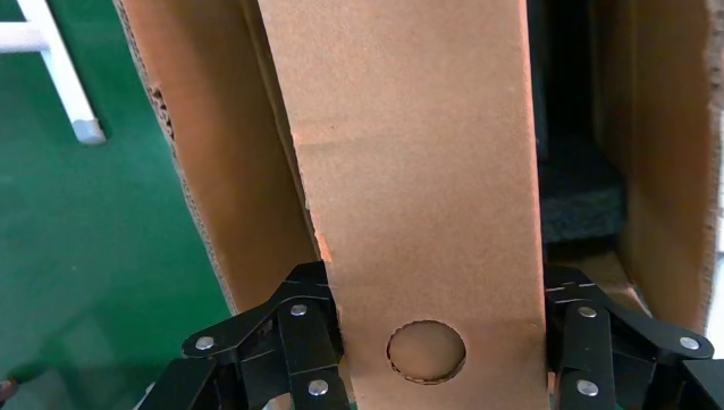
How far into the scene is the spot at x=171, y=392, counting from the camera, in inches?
4.0 in

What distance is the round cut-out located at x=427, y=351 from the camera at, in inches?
5.2 in

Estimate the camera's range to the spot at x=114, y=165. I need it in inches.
54.6 in

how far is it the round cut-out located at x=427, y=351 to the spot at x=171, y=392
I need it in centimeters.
6.4 cm

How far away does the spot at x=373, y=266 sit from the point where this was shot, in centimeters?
12.5 cm

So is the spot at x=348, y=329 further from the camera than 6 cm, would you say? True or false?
true

